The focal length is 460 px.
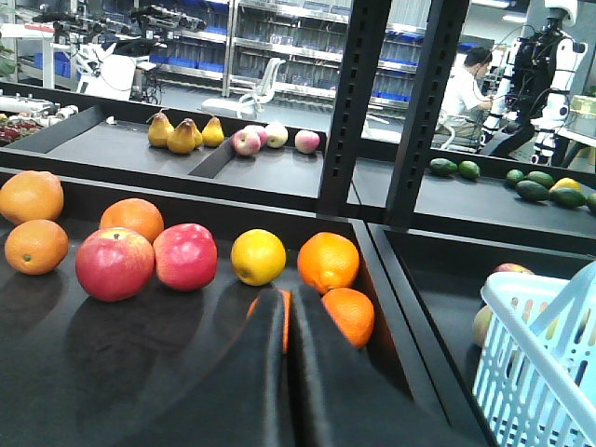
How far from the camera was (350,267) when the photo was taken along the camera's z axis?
0.682 metres

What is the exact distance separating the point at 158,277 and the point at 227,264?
0.508ft

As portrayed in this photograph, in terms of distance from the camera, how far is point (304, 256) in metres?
0.700

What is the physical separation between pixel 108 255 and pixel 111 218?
135 millimetres

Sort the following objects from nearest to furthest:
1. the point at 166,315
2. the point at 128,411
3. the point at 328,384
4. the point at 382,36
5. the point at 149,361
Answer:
the point at 328,384, the point at 128,411, the point at 149,361, the point at 166,315, the point at 382,36

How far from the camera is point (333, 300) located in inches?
22.62

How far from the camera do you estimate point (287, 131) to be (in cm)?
161.4

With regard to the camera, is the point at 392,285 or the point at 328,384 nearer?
the point at 328,384

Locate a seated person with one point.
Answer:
(461, 93)

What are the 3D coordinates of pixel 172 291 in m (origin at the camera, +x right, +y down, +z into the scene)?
(-0.162, 0.124, 0.659)

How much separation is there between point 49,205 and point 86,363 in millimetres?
344

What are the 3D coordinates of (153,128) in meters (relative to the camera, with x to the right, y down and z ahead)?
(-0.388, -0.221, 1.349)

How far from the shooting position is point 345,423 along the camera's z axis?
0.065 metres

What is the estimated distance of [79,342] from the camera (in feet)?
1.730

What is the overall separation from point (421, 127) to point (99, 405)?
0.628 metres

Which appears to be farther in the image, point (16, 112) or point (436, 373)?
point (16, 112)

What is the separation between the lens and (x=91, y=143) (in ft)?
4.269

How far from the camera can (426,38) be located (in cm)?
77.5
